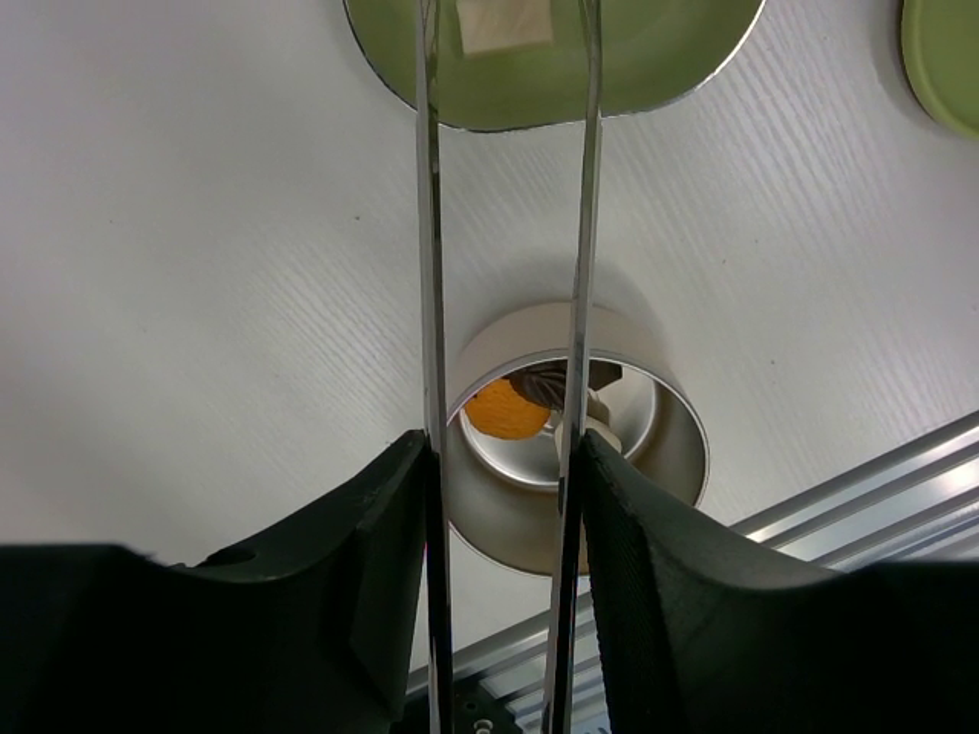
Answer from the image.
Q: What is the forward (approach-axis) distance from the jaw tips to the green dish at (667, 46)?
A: about 15.7 centimetres
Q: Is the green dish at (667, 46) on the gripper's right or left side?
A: right
